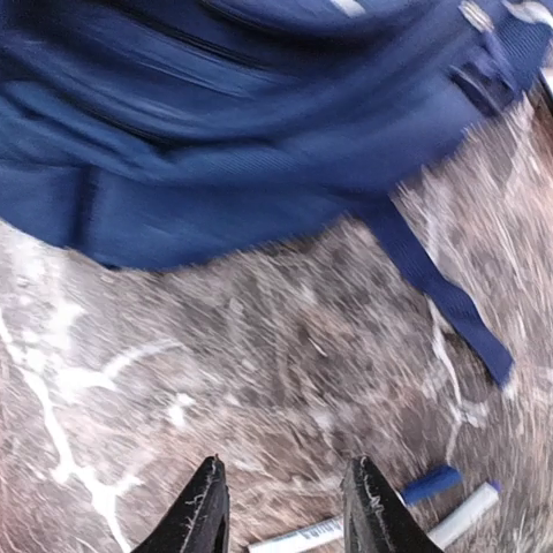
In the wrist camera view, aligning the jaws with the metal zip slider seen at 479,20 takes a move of ten centimetres to the right and fourteen centimetres up.
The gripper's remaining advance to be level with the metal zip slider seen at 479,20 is fifteen centimetres.
